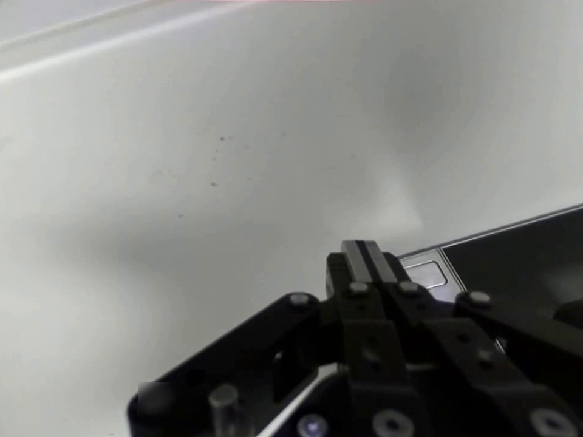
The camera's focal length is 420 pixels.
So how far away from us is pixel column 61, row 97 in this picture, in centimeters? 23.5 centimeters
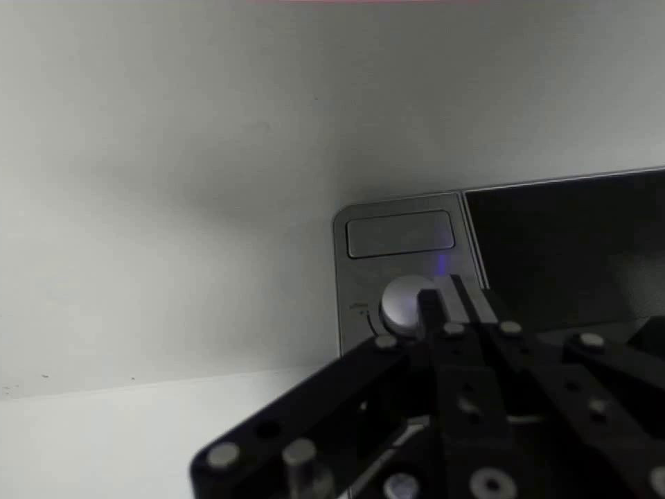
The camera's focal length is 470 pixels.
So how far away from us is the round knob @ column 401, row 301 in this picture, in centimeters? 22.9 centimeters
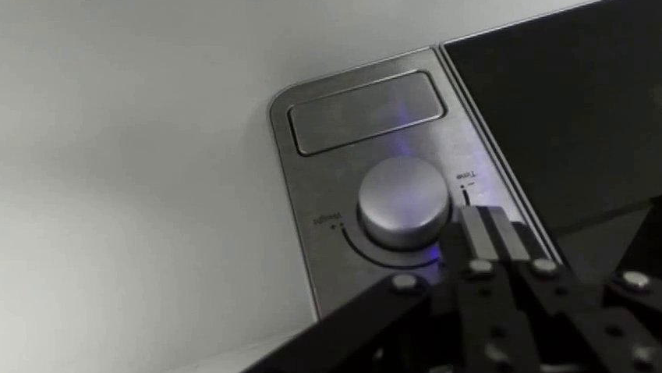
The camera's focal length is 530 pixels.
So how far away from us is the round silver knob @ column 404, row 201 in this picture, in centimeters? 17.3 centimeters
